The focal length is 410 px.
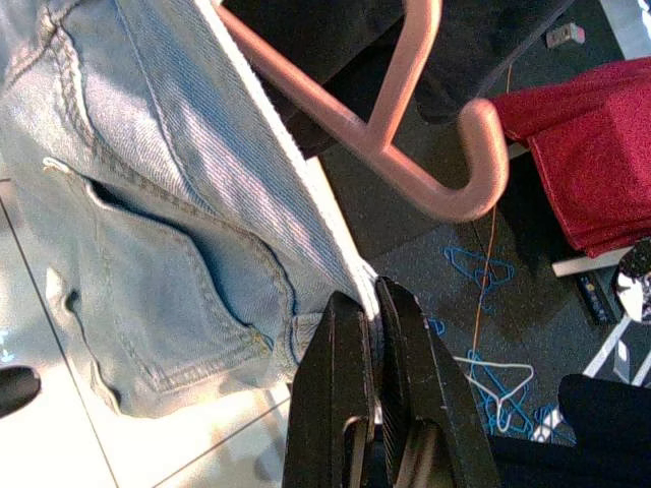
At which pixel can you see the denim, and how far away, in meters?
(131, 204), 0.141 meters

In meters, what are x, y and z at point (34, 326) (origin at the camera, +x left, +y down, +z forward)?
(0.468, 0.142, 0.654)

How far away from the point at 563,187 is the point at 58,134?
1.215m

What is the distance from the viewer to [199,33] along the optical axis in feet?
0.285

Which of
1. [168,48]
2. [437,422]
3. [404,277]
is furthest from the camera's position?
[404,277]

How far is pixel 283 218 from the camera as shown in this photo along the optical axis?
9.5cm

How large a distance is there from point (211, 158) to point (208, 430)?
787 mm

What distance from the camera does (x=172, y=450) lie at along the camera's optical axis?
0.725m

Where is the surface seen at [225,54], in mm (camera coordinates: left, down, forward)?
(21, -37, 84)

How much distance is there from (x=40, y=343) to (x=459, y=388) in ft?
2.516

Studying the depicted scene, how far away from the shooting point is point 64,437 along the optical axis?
0.646 metres

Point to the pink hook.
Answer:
[463, 202]

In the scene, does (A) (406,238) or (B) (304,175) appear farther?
(A) (406,238)

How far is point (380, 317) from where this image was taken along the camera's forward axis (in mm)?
90

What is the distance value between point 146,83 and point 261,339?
82mm

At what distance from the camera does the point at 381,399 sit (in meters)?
0.085

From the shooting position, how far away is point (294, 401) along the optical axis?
0.074m

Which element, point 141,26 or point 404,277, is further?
point 404,277

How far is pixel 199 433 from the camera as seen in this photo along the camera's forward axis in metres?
0.755
